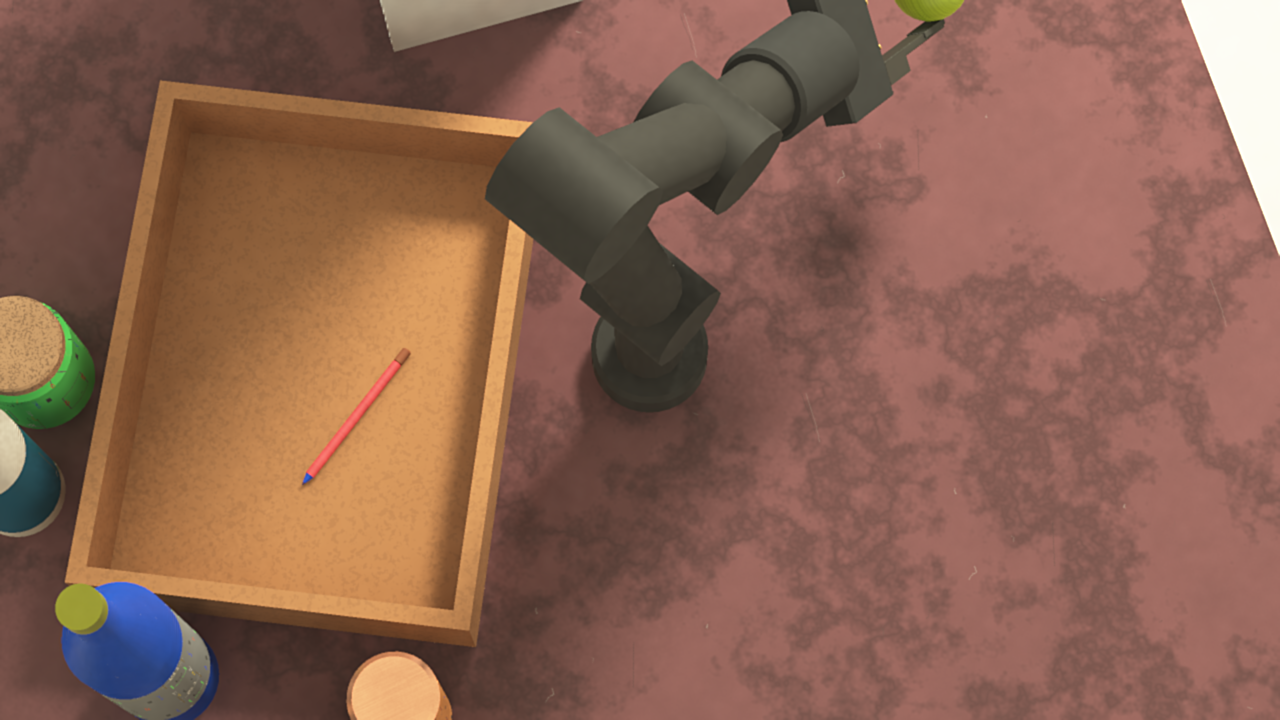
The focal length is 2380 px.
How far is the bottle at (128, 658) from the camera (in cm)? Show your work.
Real size ≈ 7.4 cm
Edges: (104, 696), (164, 603)
Size in the image = √((164 - 104)² + (696 - 603)²) = 111 px
Distance from the camera = focal length · real size / size in the image = 2380 · 7.4 / 111 = 158.7 cm
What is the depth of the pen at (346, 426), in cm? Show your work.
Real size ≈ 13.3 cm
Edges: (302, 484), (407, 349)
Size in the image = √((407 - 302)² + (484 - 349)²) = 171 px
Distance from the camera = focal length · real size / size in the image = 2380 · 13.3 / 171 = 185.1 cm
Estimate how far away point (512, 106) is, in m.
1.933
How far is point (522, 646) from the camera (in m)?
1.811
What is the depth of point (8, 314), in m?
1.775
